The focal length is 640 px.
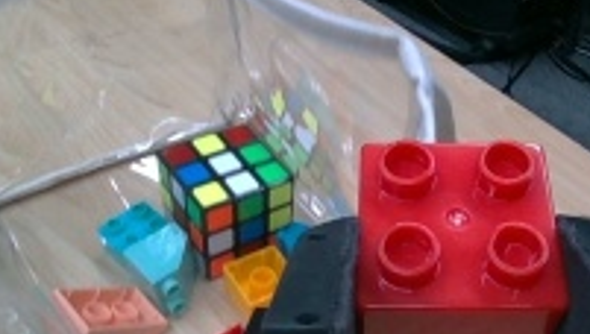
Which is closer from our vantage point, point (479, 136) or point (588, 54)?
point (479, 136)

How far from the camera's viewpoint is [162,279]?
33.2 cm

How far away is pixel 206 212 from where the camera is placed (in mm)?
340

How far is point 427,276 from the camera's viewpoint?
9.1cm

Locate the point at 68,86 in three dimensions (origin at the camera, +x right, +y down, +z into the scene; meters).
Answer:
(-0.158, -0.056, 0.498)

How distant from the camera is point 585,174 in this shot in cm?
46.9

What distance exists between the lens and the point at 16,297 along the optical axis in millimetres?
361

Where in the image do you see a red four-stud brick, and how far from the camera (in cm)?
[459, 247], 9.7 cm

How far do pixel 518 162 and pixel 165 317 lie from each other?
27.5cm

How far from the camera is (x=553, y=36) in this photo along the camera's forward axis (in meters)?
1.911

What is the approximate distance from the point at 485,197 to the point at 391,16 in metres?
1.916

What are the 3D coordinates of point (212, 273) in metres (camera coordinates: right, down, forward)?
(-0.045, 0.061, 0.369)

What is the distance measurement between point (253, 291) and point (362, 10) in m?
0.375

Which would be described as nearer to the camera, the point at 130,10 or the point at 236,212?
the point at 236,212

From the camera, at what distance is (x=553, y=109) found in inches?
68.72

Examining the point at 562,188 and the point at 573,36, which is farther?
the point at 573,36

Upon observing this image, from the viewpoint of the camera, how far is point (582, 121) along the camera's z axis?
5.617 feet

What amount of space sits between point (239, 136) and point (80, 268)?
0.114 meters
